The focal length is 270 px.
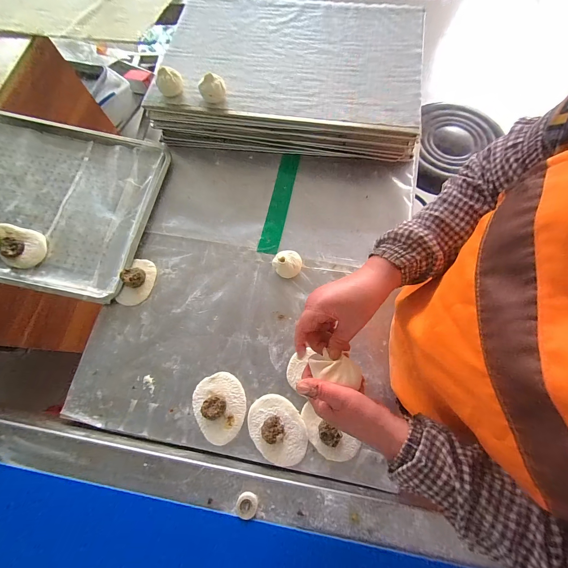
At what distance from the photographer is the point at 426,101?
6.863ft

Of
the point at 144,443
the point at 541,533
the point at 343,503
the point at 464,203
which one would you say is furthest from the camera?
the point at 144,443

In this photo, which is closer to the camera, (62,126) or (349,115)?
(349,115)

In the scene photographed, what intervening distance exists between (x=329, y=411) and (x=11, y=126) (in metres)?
0.952

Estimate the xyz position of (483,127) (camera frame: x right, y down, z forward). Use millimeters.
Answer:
(604, -473, 829)

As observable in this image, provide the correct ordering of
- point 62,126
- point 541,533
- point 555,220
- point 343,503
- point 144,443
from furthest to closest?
point 62,126
point 144,443
point 343,503
point 541,533
point 555,220

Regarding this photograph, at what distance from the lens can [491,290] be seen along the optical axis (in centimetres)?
20.0

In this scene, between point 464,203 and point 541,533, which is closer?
point 541,533

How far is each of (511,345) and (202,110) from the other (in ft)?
2.203

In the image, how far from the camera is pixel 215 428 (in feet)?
1.557

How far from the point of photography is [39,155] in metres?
0.659

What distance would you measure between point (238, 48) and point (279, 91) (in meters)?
0.174

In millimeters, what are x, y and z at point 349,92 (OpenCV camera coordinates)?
(144, -423, 604)

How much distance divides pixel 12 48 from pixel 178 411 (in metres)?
1.092

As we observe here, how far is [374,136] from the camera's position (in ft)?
1.885

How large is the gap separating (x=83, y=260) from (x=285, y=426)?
21.04 inches

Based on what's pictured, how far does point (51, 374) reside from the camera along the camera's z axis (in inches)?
52.84

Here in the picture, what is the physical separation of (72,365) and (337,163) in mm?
1623

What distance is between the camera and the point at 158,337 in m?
0.535

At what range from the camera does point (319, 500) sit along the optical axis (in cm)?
40.7

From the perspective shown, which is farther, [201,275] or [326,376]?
[201,275]

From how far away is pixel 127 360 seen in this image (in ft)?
1.714

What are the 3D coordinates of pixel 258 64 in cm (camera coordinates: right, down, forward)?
(-6.0, -50.9, 63.6)
